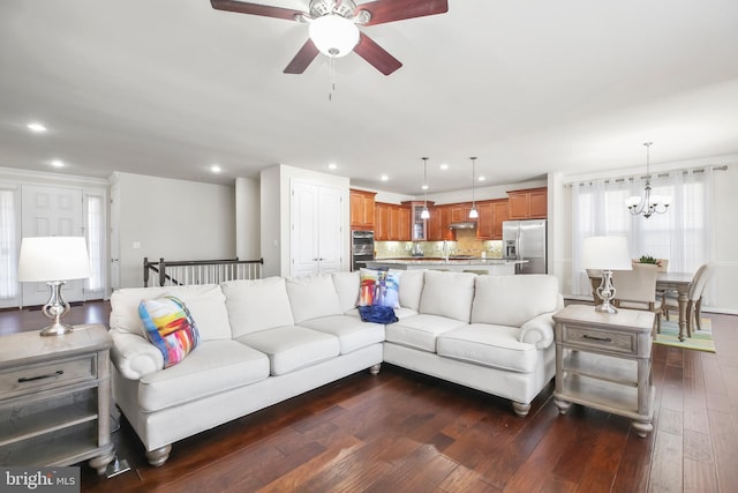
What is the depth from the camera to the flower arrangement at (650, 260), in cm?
499.0
